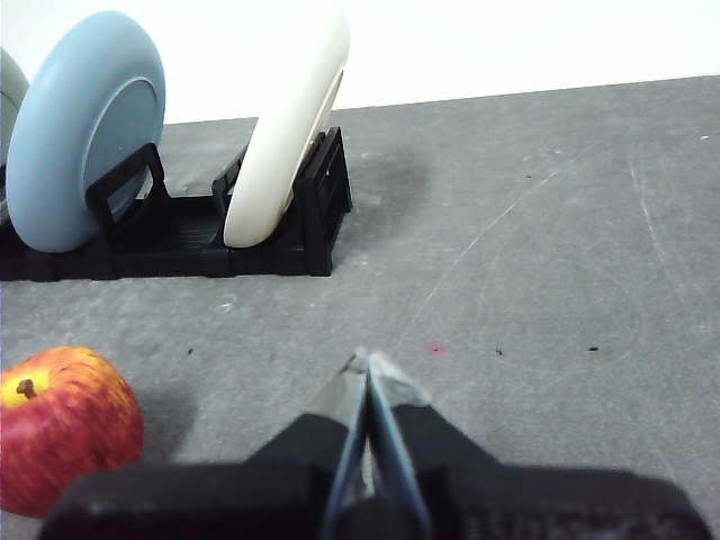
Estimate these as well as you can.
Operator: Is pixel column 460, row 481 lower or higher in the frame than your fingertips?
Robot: Lower
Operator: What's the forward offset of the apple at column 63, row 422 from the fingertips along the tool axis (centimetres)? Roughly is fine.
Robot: Approx. 6 centimetres
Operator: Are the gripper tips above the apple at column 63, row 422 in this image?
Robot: Yes
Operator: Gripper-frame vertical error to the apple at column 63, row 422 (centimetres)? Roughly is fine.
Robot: Down by 6 centimetres
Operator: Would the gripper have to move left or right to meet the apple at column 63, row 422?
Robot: Left
